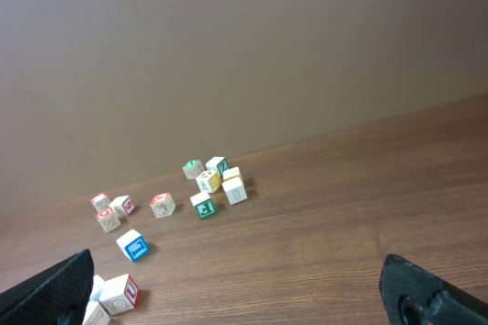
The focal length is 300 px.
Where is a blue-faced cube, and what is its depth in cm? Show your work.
Pixel: (132, 243)
Edges: (125, 233), (141, 257)
Size in the image = sqrt((141 - 125)^2 + (257 - 233)^2) = 29 px
Physical size ≈ 4.2 cm
Depth = focal length * physical size / size in the image = 300 * 4.2 / 29 = 43.4 cm
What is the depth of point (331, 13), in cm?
50.3
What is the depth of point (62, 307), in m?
0.080
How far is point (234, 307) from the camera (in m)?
0.309
